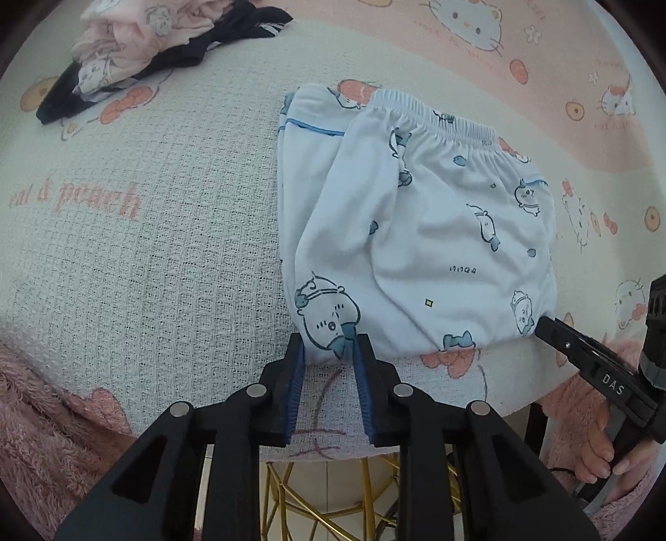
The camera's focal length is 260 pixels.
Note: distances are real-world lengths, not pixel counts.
distance from point 488,115 to point 347,189 is roughly 25.9cm
Of point 304,67 and point 213,418, the one with the larger depth is point 304,67.
From point 430,123 to point 304,67 it is 11.6cm.
In this photo, of point 430,123 and point 142,186, the one closer to the camera is point 142,186.
In this image, the depth of point 347,189 is roughly 12.0cm.
Comparing how far point 488,115 and point 394,226 are from the camera, the farther is point 488,115.
Straight-line distance, point 213,418 to point 394,226: 11.7cm.
